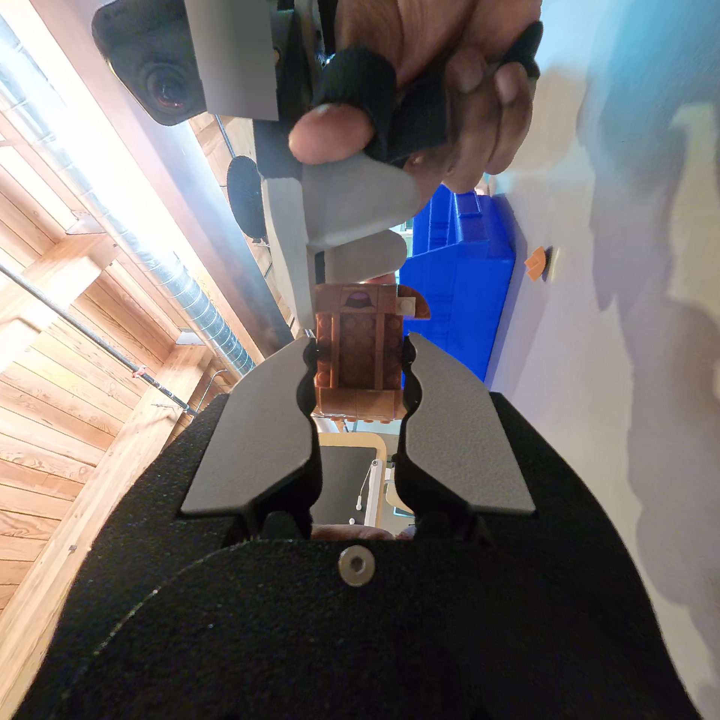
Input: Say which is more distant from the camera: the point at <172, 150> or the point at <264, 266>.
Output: the point at <264, 266>
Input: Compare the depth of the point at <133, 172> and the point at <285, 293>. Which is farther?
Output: the point at <133, 172>
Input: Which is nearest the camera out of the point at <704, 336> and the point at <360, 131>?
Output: the point at <704, 336>
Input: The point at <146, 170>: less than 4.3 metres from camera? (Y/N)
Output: Y
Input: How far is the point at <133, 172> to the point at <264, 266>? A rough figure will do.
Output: ~2.4 metres
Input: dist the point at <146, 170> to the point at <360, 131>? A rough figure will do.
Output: ~2.8 metres
